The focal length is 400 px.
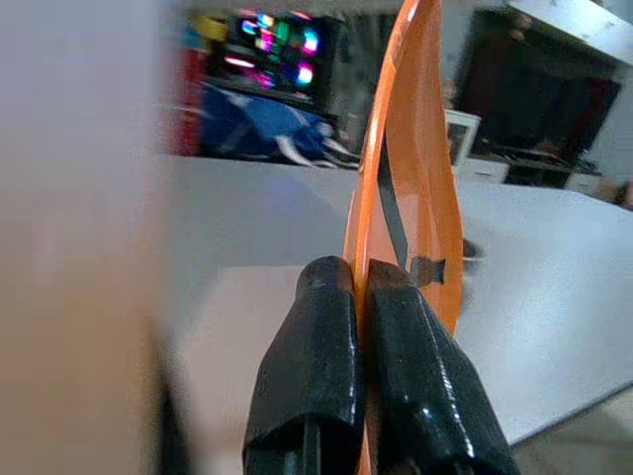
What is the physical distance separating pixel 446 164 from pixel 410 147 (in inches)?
1.64

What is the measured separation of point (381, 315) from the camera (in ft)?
0.23

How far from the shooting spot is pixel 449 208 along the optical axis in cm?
20.9

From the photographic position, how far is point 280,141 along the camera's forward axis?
996 millimetres

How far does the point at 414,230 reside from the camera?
0.18 meters

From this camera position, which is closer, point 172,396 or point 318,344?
point 318,344

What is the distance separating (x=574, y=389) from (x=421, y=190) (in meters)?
0.33

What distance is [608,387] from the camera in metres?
0.40

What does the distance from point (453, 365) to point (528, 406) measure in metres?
0.35

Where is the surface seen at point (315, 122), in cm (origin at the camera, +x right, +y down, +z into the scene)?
(-1.4, -31.7, 110.1)

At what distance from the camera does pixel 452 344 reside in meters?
0.07

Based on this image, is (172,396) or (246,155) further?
(246,155)

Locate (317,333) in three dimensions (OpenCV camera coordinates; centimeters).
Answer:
(0.0, 1.6, 6.6)

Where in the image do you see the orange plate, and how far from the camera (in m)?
[410, 199], 0.171 m

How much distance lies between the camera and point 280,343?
6.8 centimetres

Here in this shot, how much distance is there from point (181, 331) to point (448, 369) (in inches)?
12.39

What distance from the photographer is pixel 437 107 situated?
6.79 inches

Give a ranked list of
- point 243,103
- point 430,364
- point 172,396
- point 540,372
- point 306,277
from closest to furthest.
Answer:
point 430,364 < point 306,277 < point 172,396 < point 540,372 < point 243,103
